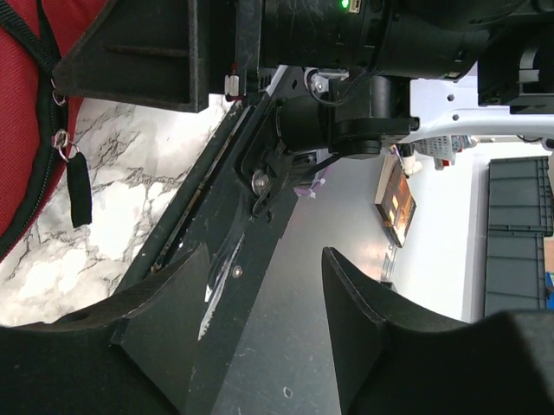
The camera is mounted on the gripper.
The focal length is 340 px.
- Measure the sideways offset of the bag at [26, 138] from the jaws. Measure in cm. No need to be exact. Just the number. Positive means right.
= -13
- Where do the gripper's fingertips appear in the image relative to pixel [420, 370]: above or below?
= above
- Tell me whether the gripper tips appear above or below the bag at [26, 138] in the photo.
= below
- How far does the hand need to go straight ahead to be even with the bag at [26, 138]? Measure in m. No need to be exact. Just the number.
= 0.06
